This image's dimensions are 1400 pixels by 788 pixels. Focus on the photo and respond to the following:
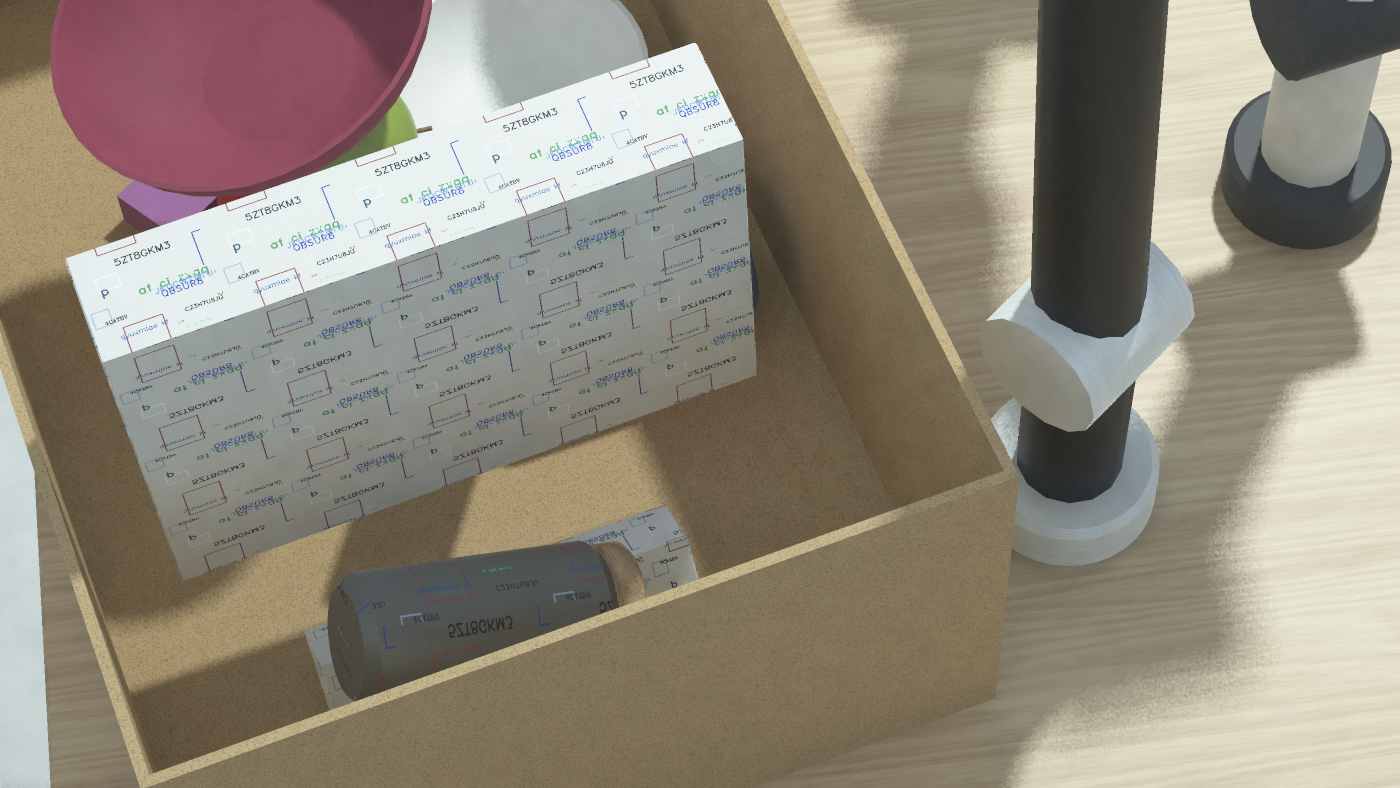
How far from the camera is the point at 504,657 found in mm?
1481

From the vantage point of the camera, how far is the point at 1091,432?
1.667m

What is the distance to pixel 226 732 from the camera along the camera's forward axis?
170.6 centimetres

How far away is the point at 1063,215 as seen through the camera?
59.95 inches

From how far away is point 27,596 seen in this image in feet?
8.537

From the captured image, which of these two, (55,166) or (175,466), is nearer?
(175,466)

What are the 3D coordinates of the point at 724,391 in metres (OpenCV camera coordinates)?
(0.013, -0.001, 1.799)

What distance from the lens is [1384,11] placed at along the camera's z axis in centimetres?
169.2

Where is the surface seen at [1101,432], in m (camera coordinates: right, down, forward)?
(0.192, 0.018, 1.669)

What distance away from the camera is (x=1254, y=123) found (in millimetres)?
1840

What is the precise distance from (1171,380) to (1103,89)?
0.386 m

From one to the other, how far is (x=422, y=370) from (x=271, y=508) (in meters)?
0.108

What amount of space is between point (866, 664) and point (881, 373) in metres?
0.152

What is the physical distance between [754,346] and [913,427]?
0.282ft

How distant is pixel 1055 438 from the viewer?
1676mm

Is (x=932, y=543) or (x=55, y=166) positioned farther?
(x=55, y=166)

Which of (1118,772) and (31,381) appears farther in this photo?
(31,381)
